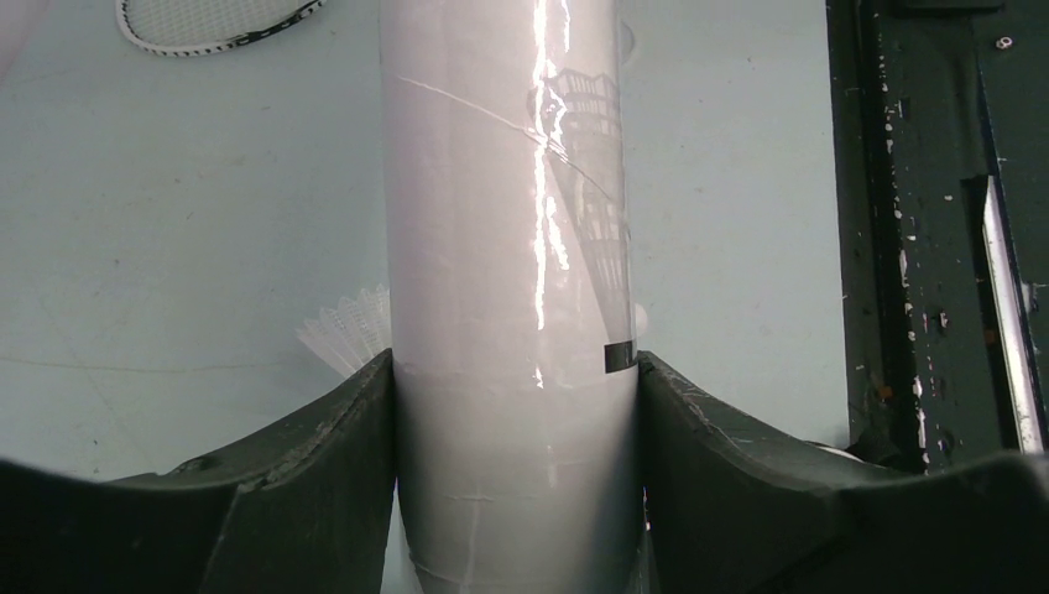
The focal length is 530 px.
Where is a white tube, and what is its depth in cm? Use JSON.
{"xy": [515, 368], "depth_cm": 10.7}
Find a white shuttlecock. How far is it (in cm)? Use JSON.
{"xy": [344, 337], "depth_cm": 30.3}
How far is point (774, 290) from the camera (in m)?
0.327
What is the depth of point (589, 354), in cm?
11.2
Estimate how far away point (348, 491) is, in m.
0.095
